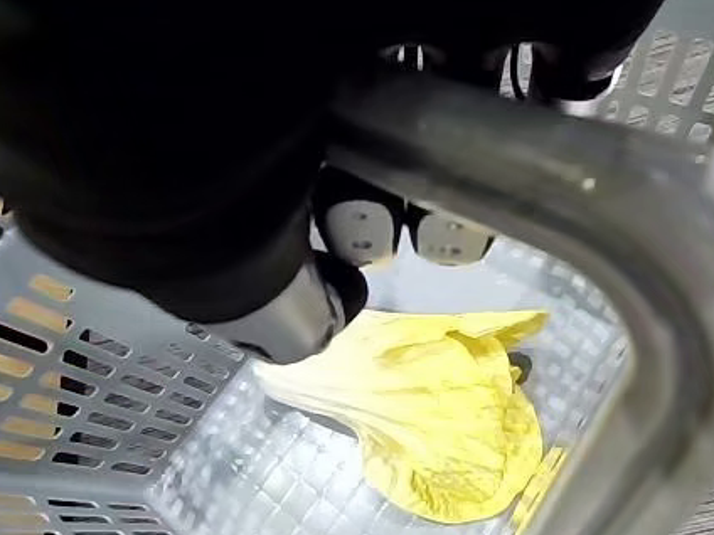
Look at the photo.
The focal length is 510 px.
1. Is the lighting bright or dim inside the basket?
Bright, with some glare
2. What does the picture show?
A black robotic hand reaches toward a yellow cabbage-like leaf in a grey plastic basket with slotted sides.
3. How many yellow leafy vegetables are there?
There is one yellow leafy vegetable.
4. in the picture how much farther away the spot at [435, 517] is than the spot at [666, 36]
Report lengths in centimeters. Round it.
4 centimeters
5. Of the two, the spot at [19, 364] and the spot at [201, 520], which is closest to the camera?
the spot at [19, 364]
6. Estimate the distance between the camera and the yellow leafy vegetable seen at [438, 411]. Report lengths in centimeters. Round it.
29 centimeters
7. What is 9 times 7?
9 times 7 is 63.
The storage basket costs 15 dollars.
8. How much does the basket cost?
15 dollars
